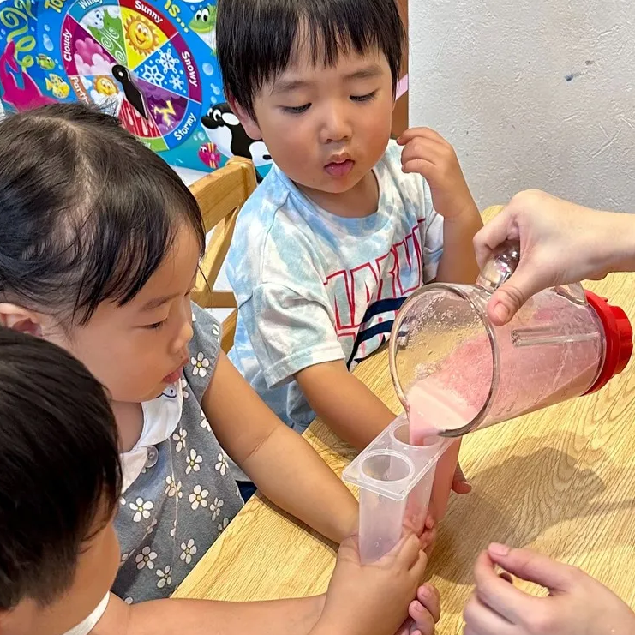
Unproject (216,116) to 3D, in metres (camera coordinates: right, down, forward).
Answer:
(-0.18, -0.36, 1.72)

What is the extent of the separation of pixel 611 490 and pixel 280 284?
1.43 feet

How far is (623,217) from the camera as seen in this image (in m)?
0.80

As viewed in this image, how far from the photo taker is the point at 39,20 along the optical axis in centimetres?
181

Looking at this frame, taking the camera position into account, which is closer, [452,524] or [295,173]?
[452,524]

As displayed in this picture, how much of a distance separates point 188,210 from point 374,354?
1.24ft

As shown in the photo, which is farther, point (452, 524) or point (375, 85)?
point (375, 85)

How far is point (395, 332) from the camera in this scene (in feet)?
2.41

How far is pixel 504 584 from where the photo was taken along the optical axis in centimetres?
60

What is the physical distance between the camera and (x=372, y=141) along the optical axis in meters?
1.10

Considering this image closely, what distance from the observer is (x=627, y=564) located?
0.74m

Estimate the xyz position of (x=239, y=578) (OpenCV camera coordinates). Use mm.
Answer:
(-63, 212, 770)

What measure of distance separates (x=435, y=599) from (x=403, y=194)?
2.10 feet

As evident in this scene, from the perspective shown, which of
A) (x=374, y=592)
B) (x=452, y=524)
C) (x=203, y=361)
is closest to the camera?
(x=374, y=592)

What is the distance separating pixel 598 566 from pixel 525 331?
20cm

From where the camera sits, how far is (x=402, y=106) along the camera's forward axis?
149cm

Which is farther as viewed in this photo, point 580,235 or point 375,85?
point 375,85

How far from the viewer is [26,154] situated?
785 millimetres

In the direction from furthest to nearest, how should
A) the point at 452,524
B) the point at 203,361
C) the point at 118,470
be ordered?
the point at 203,361, the point at 452,524, the point at 118,470

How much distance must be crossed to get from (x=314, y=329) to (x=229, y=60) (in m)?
0.33

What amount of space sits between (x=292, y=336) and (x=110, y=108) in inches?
38.9

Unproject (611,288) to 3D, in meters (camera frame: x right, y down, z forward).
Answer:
(0.35, -0.03, 1.11)

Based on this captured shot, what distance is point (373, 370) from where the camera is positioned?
39.6 inches
